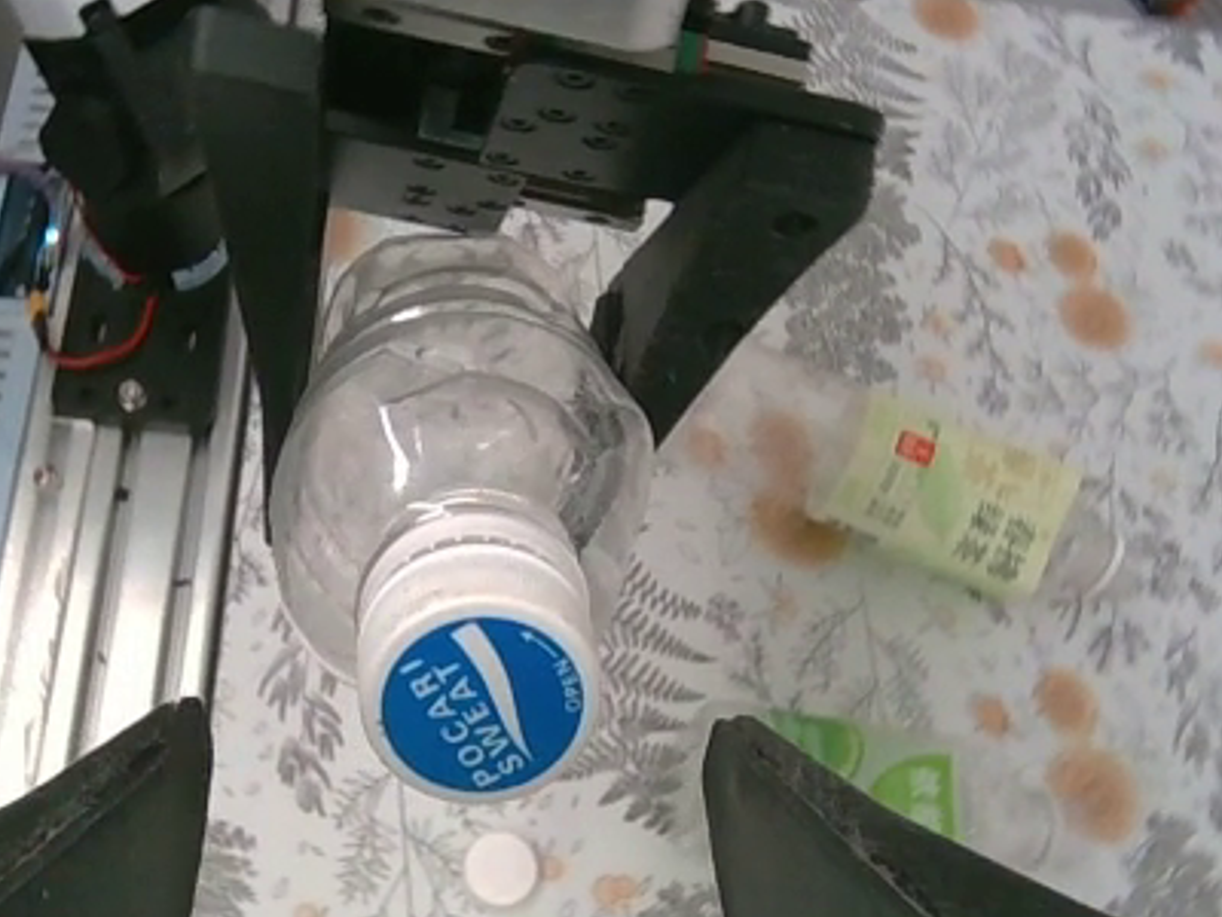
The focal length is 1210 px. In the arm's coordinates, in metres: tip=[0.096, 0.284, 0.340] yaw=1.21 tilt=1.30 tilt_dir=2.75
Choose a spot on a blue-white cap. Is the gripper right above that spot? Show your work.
Blue-white cap: at (471, 686)
Where the gripper would land: (456, 739)
Error right in the image ≈ 0.001 m
Error up in the image ≈ 0.004 m
Image right, in the arm's axes = (cos(yaw), sin(yaw)) = (cos(1.21), sin(1.21)) = (0.353, 0.936)
Image up, in the arm's axes = (-sin(yaw), cos(yaw)) = (-0.936, 0.353)
Move = error right × image right + error up × image up = 0.001 × (0.353, 0.936) + 0.004 × (-0.936, 0.353) = (-0.003, 0.002) m
Target = tip + move = (0.096, 0.284) + (-0.003, 0.002) = (0.093, 0.286) m
Length of the move = √((-0.003)² + 0.002²) = 0.004 m
Lined up (within 0.02 m)? 0.004 < 0.02, so yes
